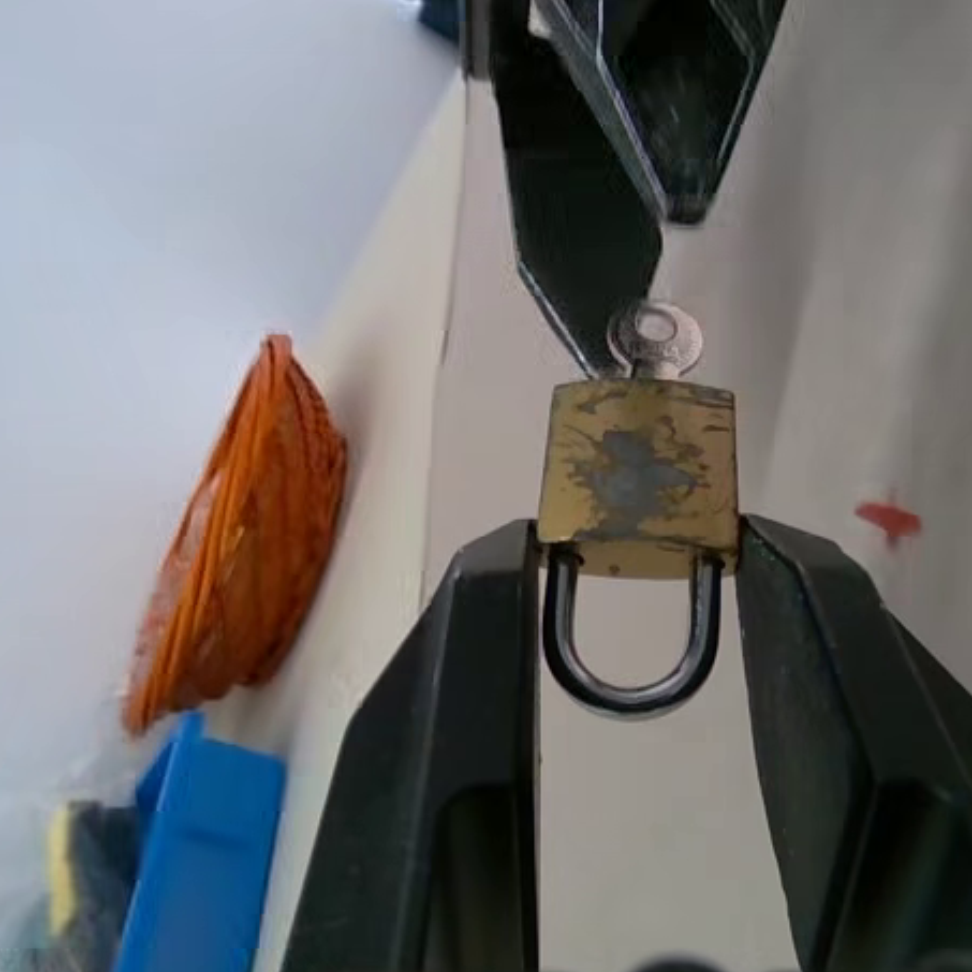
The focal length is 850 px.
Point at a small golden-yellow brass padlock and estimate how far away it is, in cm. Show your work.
Pixel: (638, 490)
Opposite edges: (638, 380), (638, 578)
Size in the image = 578 - 380 = 198 px
Actual size ~ 2.4 cm
Depth = focal length * actual size / size in the image = 850 * 2.4 / 198 = 10.3 cm
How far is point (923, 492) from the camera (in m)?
0.139
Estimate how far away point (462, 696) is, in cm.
6.5
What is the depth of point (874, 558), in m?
0.145
